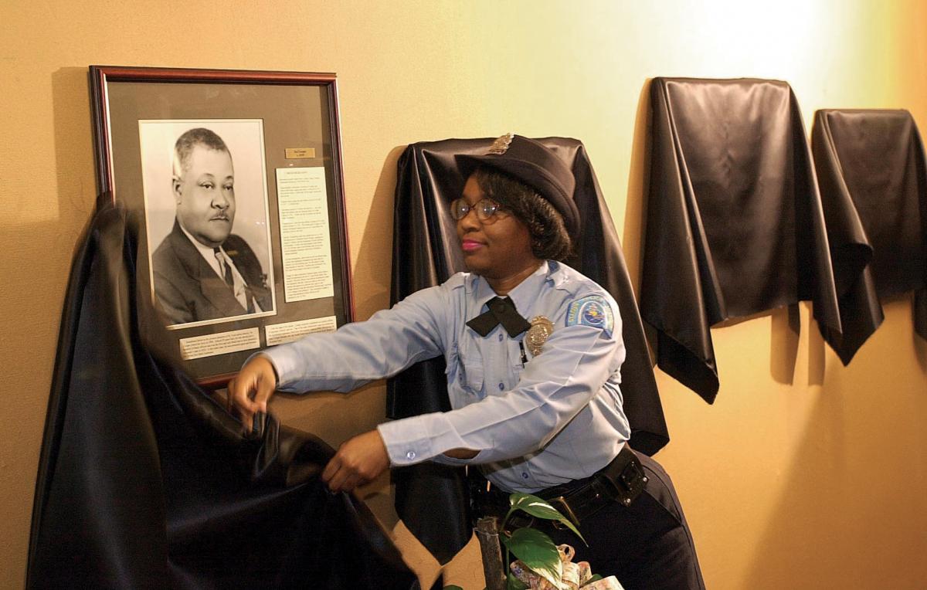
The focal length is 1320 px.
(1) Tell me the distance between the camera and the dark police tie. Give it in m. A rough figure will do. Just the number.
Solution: 2.4
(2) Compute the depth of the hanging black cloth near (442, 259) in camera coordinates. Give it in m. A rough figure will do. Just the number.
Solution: 2.5
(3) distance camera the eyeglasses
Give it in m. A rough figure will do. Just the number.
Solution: 2.3
